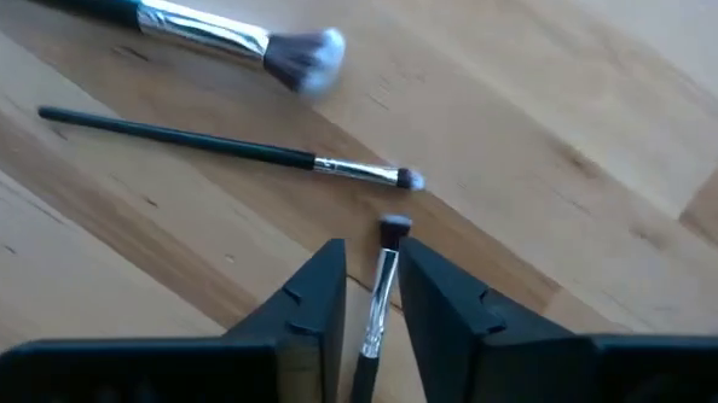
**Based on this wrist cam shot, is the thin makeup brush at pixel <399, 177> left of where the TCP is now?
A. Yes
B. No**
B.

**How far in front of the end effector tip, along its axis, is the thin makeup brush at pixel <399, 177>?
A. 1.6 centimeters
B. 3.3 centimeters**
B.

